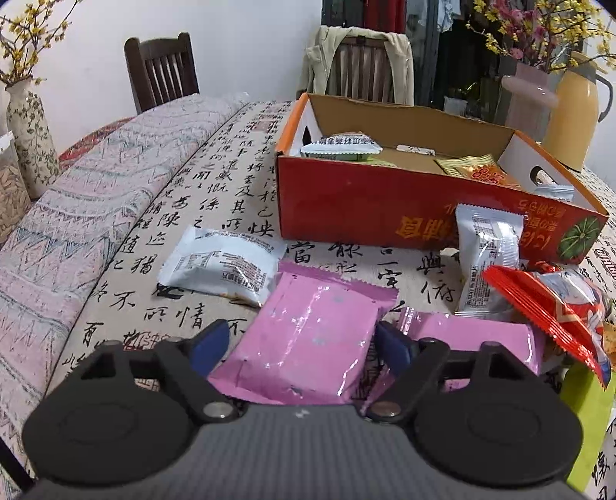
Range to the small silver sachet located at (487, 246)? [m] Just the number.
0.164

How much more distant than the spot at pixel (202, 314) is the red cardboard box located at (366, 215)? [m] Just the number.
0.027

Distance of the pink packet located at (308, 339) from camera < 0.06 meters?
No.

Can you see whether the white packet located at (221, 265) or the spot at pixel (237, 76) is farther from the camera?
spot at pixel (237, 76)

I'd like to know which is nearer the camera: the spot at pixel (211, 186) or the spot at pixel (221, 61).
spot at pixel (211, 186)

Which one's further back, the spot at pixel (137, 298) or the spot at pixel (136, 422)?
spot at pixel (137, 298)

